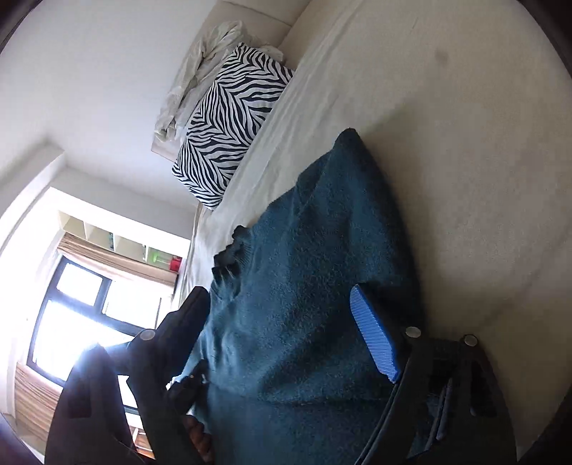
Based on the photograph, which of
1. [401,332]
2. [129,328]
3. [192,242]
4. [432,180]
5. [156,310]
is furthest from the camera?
[156,310]

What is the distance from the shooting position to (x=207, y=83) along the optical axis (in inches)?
25.34

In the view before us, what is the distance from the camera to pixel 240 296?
0.800 feet

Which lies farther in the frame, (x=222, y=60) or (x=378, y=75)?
(x=222, y=60)

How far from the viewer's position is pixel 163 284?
2.224m

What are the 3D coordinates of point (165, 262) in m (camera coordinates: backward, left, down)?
(-2.318, 1.350, 0.369)

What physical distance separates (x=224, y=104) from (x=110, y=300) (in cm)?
260.3

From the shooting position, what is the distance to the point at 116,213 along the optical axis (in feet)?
5.639

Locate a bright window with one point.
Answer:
[79, 315]

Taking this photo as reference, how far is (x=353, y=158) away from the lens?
0.411ft

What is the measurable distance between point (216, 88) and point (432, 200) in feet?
2.285

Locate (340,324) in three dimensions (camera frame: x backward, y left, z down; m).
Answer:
(-0.105, -0.031, 0.049)

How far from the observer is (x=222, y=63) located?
23.28 inches

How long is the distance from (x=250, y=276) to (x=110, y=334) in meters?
2.647

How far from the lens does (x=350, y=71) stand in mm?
180

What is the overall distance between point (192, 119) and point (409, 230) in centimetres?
76.8

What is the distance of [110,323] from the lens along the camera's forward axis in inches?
70.69

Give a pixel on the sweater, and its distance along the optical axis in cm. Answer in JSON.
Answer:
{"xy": [304, 286], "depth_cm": 13.5}

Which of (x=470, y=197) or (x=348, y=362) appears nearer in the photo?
(x=470, y=197)
